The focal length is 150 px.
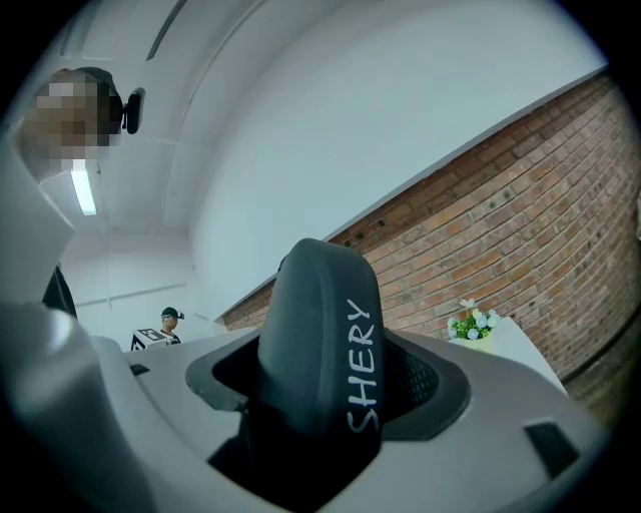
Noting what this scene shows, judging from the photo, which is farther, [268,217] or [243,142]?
[243,142]

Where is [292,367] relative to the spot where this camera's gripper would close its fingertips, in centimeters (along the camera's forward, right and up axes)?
(-4.5, -0.6, 0.1)

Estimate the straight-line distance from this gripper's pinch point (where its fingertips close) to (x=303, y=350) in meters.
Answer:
0.041

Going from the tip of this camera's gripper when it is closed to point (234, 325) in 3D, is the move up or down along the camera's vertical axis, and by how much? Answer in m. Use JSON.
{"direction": "down", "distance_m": 0.856}

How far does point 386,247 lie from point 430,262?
20.3cm

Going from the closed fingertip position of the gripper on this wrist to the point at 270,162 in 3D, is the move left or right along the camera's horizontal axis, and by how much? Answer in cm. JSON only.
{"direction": "left", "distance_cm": 30.4}

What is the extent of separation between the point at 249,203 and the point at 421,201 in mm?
1029

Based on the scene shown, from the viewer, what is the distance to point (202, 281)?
1877mm

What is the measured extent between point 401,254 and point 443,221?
0.751 feet

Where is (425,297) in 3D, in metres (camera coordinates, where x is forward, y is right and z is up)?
(0.583, 0.461, -0.180)

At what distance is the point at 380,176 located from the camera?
0.511 m

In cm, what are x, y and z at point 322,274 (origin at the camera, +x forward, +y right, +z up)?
(9.2, 0.1, -1.1)

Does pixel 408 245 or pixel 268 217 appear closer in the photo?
pixel 408 245

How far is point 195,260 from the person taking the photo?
6.550ft

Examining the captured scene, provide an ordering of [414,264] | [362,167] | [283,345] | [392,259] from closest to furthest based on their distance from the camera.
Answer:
1. [283,345]
2. [362,167]
3. [414,264]
4. [392,259]

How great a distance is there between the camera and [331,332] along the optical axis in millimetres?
70

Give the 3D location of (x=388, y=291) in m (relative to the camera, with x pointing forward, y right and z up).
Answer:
(0.678, 0.319, -0.165)

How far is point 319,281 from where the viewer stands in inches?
3.50

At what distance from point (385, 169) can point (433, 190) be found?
9.38 inches

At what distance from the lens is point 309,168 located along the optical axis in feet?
2.223

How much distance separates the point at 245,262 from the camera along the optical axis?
1081 millimetres

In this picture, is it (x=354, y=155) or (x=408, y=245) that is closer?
(x=354, y=155)

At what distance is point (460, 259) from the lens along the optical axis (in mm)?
491

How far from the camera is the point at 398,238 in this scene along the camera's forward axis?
633 mm

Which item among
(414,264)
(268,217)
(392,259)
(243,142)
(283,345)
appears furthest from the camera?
(243,142)

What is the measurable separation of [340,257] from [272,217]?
0.839 metres

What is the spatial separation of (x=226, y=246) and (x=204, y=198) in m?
0.906
